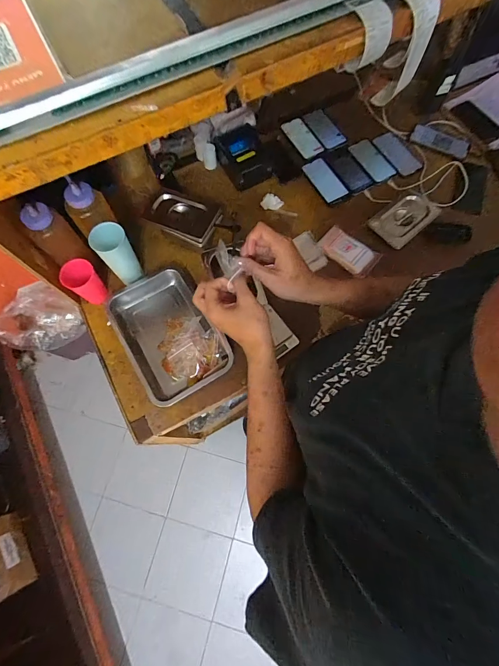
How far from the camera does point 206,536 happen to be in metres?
1.437

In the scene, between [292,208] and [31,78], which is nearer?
[31,78]

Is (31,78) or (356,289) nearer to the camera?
(356,289)

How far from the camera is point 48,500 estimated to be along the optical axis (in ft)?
4.232

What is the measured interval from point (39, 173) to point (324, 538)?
601mm

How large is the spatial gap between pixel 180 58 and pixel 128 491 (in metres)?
1.559

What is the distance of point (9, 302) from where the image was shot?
129.4 cm

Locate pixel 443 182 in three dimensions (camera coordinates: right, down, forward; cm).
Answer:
(53.9, -41.6, 90.8)

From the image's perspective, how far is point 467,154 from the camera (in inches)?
36.75

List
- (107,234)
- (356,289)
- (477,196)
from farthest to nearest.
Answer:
(477,196) → (107,234) → (356,289)

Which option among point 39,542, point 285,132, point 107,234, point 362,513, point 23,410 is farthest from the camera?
point 23,410

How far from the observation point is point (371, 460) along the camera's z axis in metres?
0.223

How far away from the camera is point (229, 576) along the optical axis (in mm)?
1320

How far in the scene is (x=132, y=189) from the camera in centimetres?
94.4

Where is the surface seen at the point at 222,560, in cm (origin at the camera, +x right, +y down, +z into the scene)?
(-12.3, 102.8, 144.9)

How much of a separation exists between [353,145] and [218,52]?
0.554 m

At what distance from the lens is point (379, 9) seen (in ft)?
1.856

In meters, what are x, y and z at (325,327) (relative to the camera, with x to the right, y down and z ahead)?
(0.186, -0.012, 0.794)

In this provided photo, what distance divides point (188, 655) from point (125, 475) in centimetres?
77.5

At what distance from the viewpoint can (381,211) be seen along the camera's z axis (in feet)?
2.958

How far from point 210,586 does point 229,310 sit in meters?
1.511

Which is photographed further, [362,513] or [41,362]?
[41,362]

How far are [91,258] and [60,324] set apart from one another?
66.2cm
